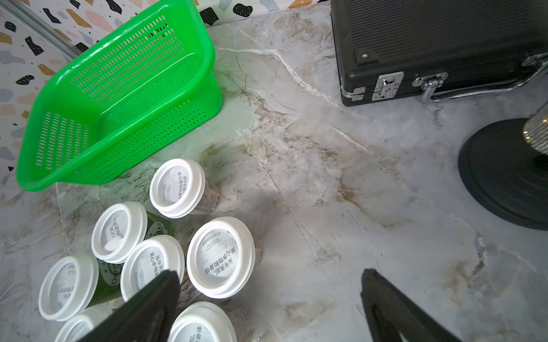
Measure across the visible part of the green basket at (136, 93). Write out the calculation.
Actual span ~ 24.8 cm
Opposite edges: (81, 54), (145, 157)
Span in pixels = sqrt((145 - 81)**2 + (157 - 54)**2) = 121 px
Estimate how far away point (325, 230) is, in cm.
24.1
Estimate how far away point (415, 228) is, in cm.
21.5
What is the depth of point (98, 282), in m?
0.238
